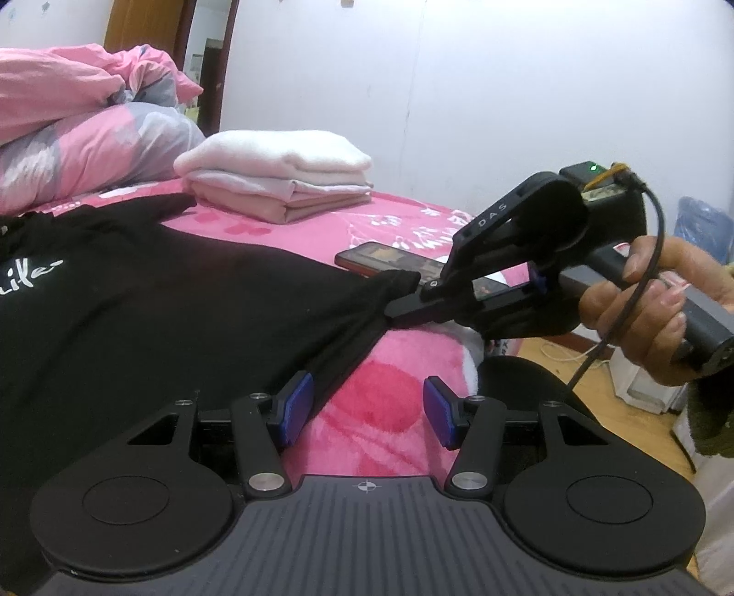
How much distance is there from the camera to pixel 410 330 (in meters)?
0.225

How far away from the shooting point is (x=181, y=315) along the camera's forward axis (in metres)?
0.198

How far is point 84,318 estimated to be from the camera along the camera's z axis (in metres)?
0.175

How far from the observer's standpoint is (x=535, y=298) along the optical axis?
0.221 meters

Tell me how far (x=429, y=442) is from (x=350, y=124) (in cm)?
147.8

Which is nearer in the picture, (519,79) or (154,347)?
(154,347)

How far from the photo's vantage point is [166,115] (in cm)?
62.8

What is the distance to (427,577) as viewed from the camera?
0.129 ft

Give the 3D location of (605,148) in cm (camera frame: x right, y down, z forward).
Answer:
(83.5, -53.7, 91.0)

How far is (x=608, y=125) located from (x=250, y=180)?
1189mm

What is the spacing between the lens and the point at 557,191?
0.542 ft

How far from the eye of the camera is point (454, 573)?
0.130 ft

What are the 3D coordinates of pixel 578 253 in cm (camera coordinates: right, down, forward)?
(12.8, -2.9, 18.1)

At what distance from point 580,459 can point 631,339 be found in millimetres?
115

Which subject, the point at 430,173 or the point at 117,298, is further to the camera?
the point at 430,173

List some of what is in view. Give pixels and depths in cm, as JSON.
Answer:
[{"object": "phone", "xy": [390, 256], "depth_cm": 33.8}, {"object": "black T-shirt", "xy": [160, 293], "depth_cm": 21.8}, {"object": "bed", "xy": [390, 394], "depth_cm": 17.3}]

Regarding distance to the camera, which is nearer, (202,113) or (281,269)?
(281,269)

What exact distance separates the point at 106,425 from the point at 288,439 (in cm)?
9.3
